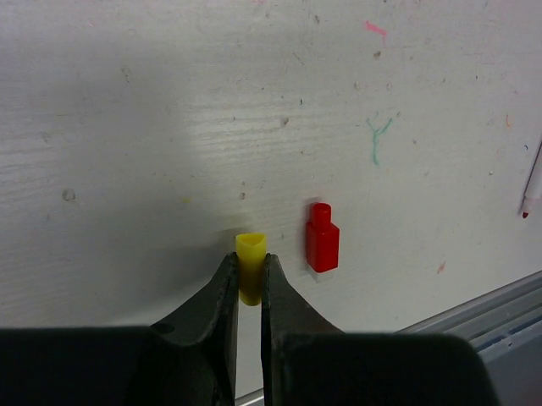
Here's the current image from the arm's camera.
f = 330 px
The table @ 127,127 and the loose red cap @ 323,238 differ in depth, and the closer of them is the table.
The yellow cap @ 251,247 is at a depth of 13.5 cm.
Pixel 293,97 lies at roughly 13.6 cm from the camera.
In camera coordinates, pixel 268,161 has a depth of 14.4 cm.
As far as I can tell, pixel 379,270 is 20.4 cm from the camera.
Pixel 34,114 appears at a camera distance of 10.4 cm.
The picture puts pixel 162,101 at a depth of 11.7 cm.
